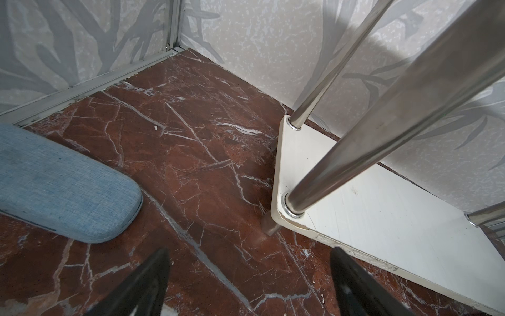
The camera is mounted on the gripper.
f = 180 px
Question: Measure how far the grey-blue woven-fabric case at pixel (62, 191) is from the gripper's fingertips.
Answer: 17.0 centimetres

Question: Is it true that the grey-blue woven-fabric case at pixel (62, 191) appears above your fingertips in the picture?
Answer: yes

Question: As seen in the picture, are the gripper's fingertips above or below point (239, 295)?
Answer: above

